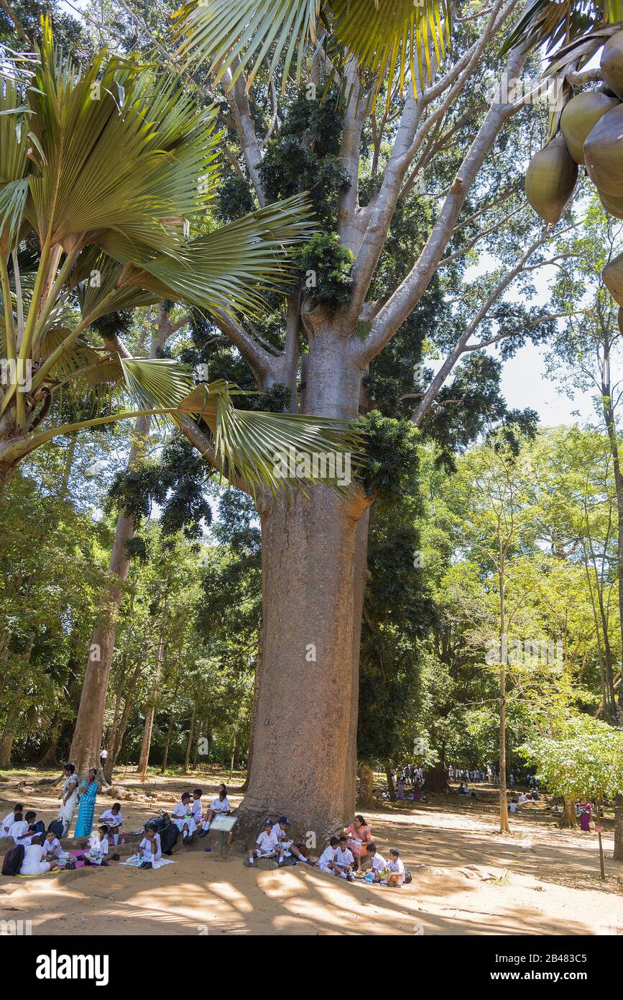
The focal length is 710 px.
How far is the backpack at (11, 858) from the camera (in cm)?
803.1
